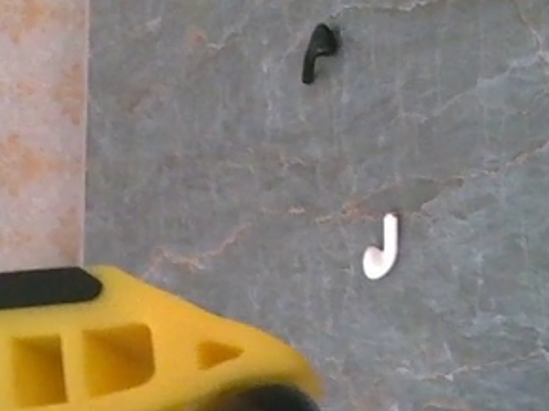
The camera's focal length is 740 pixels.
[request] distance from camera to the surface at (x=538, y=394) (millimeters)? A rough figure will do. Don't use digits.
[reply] three hundred two millimetres
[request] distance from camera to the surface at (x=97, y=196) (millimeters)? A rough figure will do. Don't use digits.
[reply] six hundred thirty millimetres
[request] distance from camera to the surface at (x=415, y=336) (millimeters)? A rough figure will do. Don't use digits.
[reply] three hundred fifty-four millimetres
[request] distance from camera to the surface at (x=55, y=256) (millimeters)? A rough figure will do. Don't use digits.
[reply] seven hundred thirty-nine millimetres
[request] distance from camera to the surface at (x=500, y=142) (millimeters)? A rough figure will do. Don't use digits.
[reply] three hundred sixteen millimetres
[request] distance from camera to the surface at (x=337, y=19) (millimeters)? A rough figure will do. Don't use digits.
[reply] three hundred ninety millimetres
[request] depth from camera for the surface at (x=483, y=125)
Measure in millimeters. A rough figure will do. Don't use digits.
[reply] three hundred twenty-two millimetres
